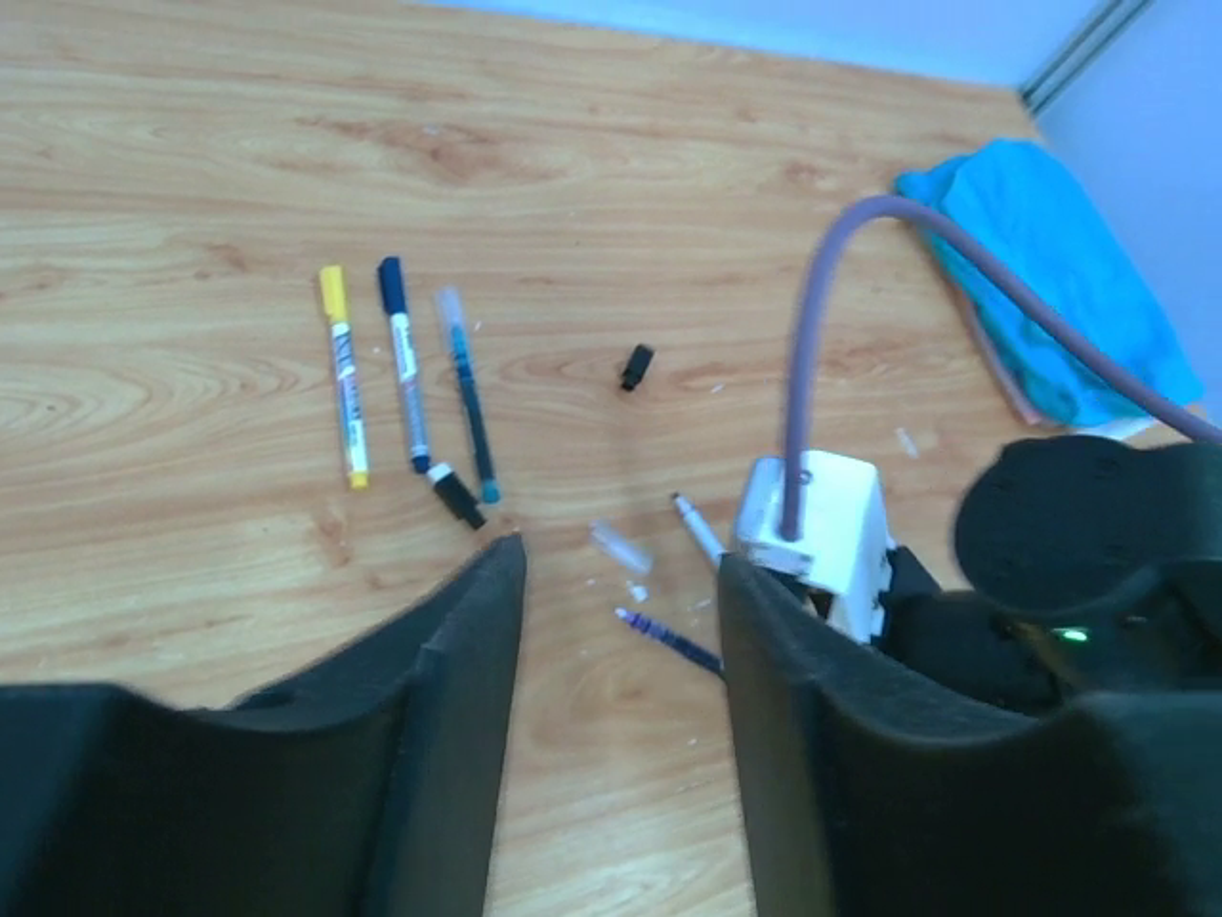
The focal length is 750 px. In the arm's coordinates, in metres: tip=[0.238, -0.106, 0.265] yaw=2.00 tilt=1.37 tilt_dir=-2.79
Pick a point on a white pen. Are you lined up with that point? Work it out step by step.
White pen: pixel (690, 514)
Where the gripper would land if it went straight down: (447, 728)
Error right in the picture ≈ 0.129 m
Error up in the picture ≈ 0.132 m
Picture right, in the arm's axes = (cos(yaw), sin(yaw)) = (cos(2.00), sin(2.00)) = (-0.416, 0.909)
Picture up, in the arm's axes = (-sin(yaw), cos(yaw)) = (-0.909, -0.416)
Move = error right · picture right + error up · picture up = 0.129 · (-0.416, 0.909) + 0.132 · (-0.909, -0.416) = (-0.174, 0.062) m
Target = tip + move = (0.238, -0.106) + (-0.174, 0.062) = (0.064, -0.044) m
Length of the move = √((-0.174)² + 0.062²) = 0.185 m
Lined up (within 0.02 m)? 0.185 ≥ 0.02, so no
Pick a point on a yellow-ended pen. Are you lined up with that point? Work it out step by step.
Yellow-ended pen: pixel (333, 276)
Where the gripper would land if it went straight down: (447, 728)
Error right in the picture ≈ -0.101 m
Error up in the picture ≈ 0.244 m
Picture right, in the arm's axes = (cos(yaw), sin(yaw)) = (cos(2.00), sin(2.00)) = (-0.416, 0.909)
Picture up, in the arm's axes = (-sin(yaw), cos(yaw)) = (-0.909, -0.416)
Move = error right · picture right + error up · picture up = -0.101 · (-0.416, 0.909) + 0.244 · (-0.909, -0.416) = (-0.180, -0.193) m
Target = tip + move = (0.238, -0.106) + (-0.180, -0.193) = (0.058, -0.299) m
Length of the move = √((-0.180)² + (-0.193)²) = 0.264 m
Lined up (within 0.02 m)? 0.264 ≥ 0.02, so no
